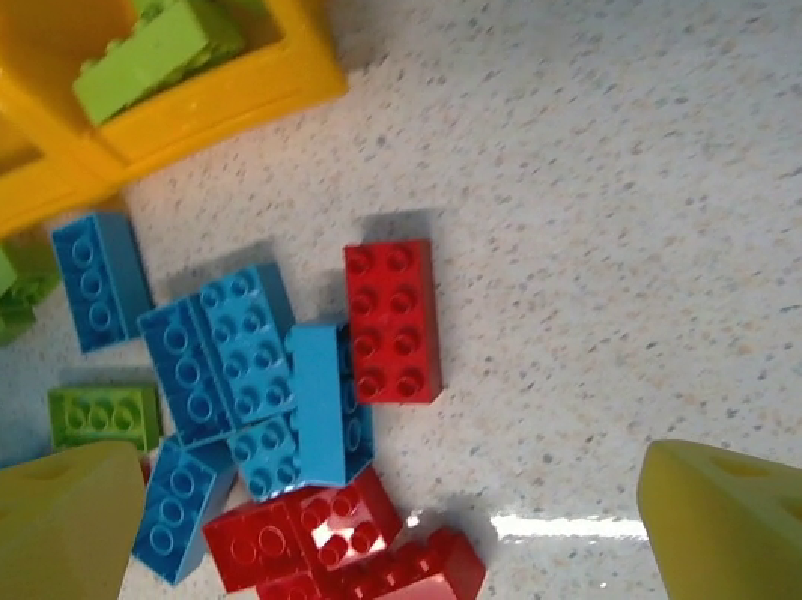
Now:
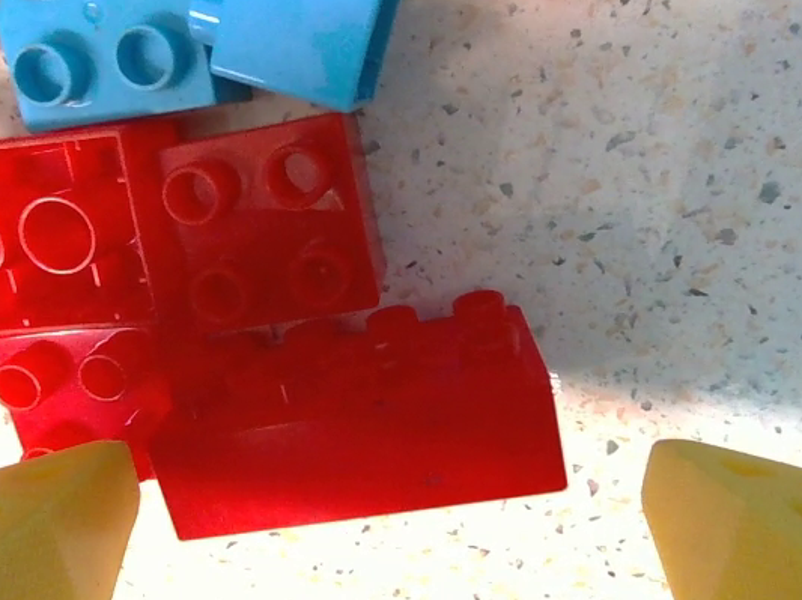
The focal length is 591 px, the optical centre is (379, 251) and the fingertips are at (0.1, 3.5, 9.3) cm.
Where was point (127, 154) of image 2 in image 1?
[287, 508]
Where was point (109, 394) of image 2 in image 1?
out of view
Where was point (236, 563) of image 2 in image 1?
out of view
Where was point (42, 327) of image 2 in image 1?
[273, 579]
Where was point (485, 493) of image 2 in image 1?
out of view
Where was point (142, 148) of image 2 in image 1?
[292, 503]
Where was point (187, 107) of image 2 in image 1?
[302, 486]
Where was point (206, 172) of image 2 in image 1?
[313, 510]
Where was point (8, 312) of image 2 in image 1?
[261, 575]
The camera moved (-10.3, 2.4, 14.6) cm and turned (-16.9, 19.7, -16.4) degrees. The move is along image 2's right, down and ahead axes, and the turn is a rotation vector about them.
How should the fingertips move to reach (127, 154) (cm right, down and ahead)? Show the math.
In image 1: (287, 508)
Lens distortion: small
With the camera's turn undone = (287, 508) rotated by (16.9, -19.7, 16.4) degrees = (24, 273)
Disparity in y = 273 - 154 = 119 px
Pixels from centre = 273 - 251 = 22 px
Depth = (focal length * move down - pixels from centre * move ahead) / disparity = (591 * 2.4 - 22 * 14.6) / 119 = (1418.4 - 321.2) / 119 = 1097.2 / 119 = 9.2 cm
Right of the camera = (x - centre x) * depth / focal length = (127 - 379) * 9.2 / 591 = -3.9 cm
Down from the camera = (y - centre y) * depth / focal length = (154 - 251) * 9.2 / 591 = -1.5 cm
From the fingertips = (right, down, depth) - fingertips = (-3.9, -1.5, 9.2) - (0.1, 3.5, 9.3) = (-4.0, -5.0, -0.1) cm
Between the fingers? no
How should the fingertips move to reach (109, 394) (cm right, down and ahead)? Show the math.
In image 1: out of view, so can't triangulate
Depth by eye ≈ 10.0 cm
Right of the camera = (x - centre x) * depth / focal length = (109 - 379) * 10.0 / 591 = -4.6 cm
Down from the camera = (y - centre y) * depth / focal length = (394 - 251) * 10.0 / 591 = 2.4 cm
From the fingertips = (right, down, depth) - fingertips = (-4.6, 2.4, 10.0) - (0.1, 3.5, 9.3) = (-4.7, -1.1, 0.7) cm
Between the fingers? maybe
